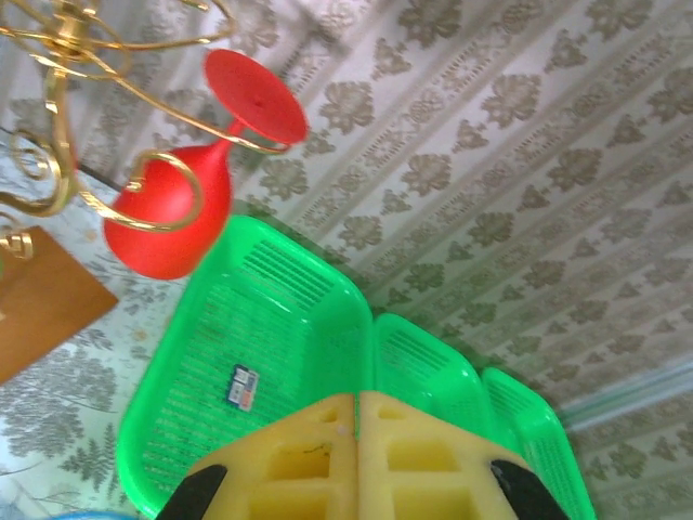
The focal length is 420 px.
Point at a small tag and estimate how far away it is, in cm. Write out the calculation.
Position in the image: (244, 384)
Edges: (238, 407), (247, 368)
Apparent size = sqrt((247 - 238)^2 + (407 - 368)^2) = 40 px
True size ≈ 5.1 cm
Distance from the camera = focal length * true size / apparent size = 420 * 5.1 / 40 = 53.5 cm
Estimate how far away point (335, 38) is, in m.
0.46
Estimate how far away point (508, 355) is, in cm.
84.2
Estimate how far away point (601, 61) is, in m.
0.47
